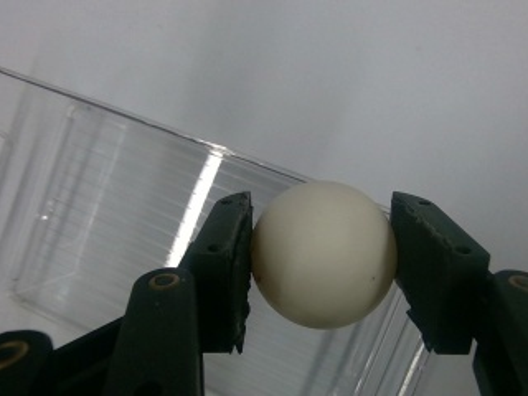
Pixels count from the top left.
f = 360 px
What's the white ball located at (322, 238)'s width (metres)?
Something like 0.034 metres.
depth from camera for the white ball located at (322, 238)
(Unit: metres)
0.077 metres.
